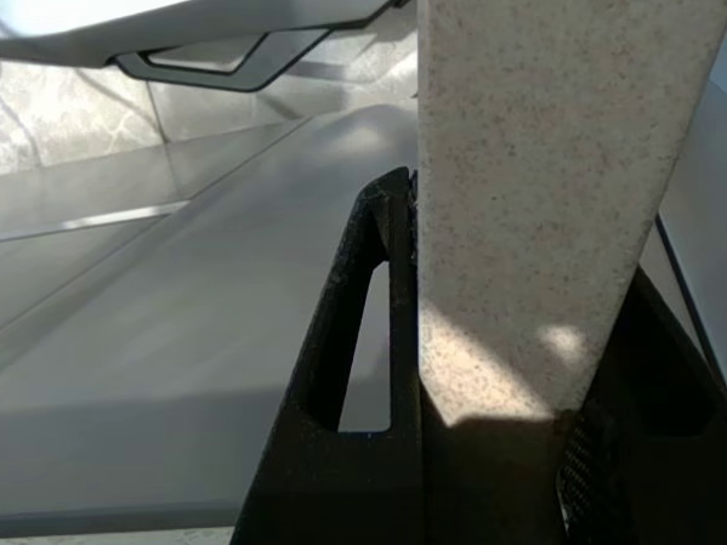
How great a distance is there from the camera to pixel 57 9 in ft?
2.25

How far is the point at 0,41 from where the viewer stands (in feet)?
2.34

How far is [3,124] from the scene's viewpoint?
1.05 m

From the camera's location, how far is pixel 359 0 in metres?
0.63

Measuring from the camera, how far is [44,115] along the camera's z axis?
1041mm

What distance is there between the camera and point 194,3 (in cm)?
65.5

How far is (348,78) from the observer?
3.108 ft

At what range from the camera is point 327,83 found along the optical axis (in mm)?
958

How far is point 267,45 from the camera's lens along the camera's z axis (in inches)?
27.08
